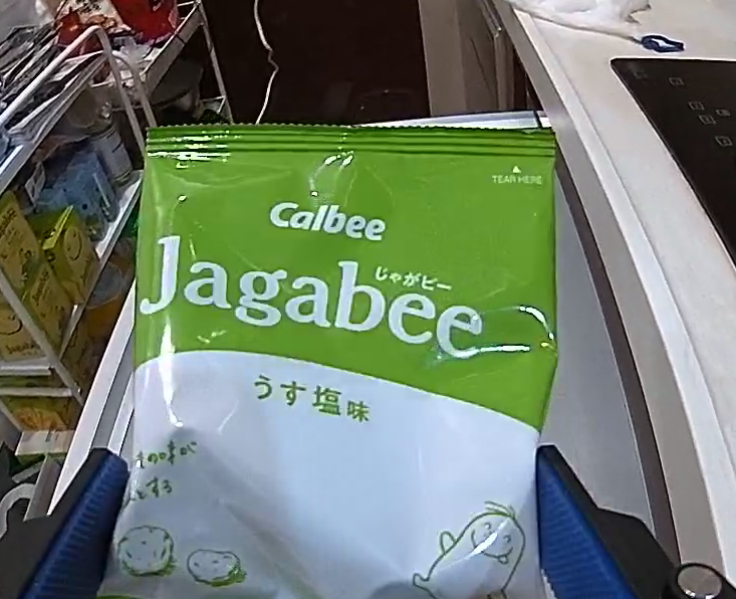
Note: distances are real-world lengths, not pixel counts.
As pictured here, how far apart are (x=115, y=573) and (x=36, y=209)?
0.899 metres

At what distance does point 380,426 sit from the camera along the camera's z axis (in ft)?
0.352

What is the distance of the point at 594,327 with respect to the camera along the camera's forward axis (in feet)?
1.390

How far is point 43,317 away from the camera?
76.6 centimetres

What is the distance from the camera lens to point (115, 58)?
973mm

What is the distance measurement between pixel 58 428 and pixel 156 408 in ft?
3.075

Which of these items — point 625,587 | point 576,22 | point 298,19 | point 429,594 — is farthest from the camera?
point 298,19

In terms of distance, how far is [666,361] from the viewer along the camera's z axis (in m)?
0.257

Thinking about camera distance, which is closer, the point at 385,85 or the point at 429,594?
the point at 429,594

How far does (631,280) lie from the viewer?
1.000ft

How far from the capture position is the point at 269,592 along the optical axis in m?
0.100

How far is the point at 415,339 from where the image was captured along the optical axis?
0.375ft

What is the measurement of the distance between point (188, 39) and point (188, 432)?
4.738 ft

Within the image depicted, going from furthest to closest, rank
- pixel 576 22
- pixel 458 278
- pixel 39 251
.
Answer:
1. pixel 39 251
2. pixel 576 22
3. pixel 458 278

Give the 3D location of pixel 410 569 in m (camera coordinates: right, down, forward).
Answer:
(0.008, 0.046, 0.099)

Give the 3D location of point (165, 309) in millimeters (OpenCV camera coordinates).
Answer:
(-38, 2, 111)

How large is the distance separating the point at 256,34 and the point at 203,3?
157 millimetres

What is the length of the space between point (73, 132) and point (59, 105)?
0.384ft

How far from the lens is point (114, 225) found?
1001 mm

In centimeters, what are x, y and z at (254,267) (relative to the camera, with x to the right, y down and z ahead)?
(-2.2, -0.6, 11.8)

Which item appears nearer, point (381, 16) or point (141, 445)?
point (141, 445)

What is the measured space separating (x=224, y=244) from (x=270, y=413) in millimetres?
36

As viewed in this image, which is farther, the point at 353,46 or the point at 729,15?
the point at 353,46
